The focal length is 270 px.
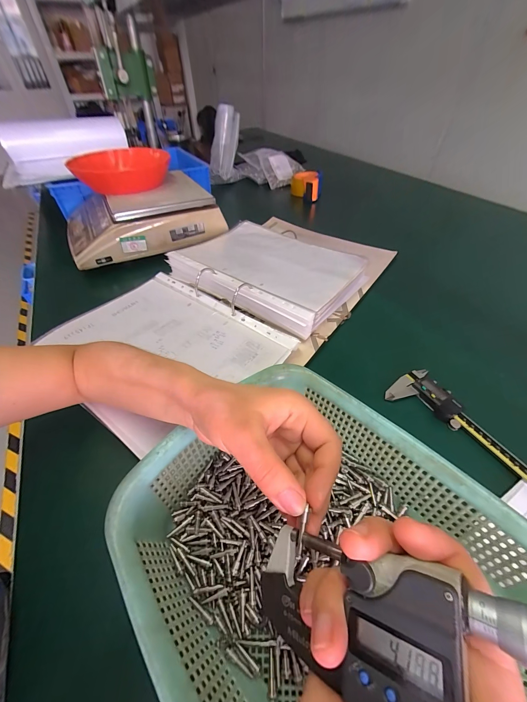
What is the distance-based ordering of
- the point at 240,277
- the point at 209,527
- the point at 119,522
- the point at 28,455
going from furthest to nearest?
1. the point at 240,277
2. the point at 28,455
3. the point at 209,527
4. the point at 119,522

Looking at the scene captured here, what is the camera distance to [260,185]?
94.0 cm

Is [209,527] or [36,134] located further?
[36,134]

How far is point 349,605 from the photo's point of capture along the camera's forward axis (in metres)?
0.114

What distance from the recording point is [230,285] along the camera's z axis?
0.452 metres

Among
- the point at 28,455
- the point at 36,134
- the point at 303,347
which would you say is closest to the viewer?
the point at 28,455

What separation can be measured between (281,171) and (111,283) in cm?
74.5

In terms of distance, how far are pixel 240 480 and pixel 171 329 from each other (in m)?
0.249

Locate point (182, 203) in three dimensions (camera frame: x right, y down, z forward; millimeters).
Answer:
(-161, -293, 537)

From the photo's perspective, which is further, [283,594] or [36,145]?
[36,145]

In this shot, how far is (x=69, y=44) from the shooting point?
5.571ft

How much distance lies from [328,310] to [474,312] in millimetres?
644

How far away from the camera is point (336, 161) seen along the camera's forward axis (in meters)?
1.085

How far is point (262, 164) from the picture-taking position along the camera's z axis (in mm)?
908

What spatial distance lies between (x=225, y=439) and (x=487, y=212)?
1.054 metres

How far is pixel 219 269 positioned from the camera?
47.2 cm

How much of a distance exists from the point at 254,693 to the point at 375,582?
0.526 feet

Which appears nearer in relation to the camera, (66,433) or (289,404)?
(289,404)

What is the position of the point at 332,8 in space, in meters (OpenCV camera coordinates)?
(0.277, -1.380, 1.088)

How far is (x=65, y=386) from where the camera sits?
0.870 ft

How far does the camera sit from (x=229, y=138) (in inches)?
34.73

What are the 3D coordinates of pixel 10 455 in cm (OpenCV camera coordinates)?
(-91.5, 37.6, 97.7)

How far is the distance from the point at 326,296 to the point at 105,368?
32.0 centimetres
